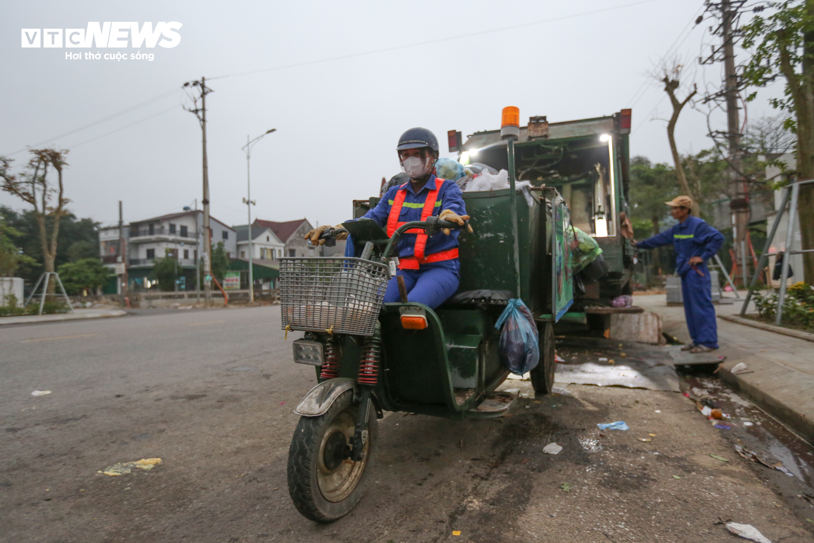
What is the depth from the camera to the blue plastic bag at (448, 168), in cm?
379.7
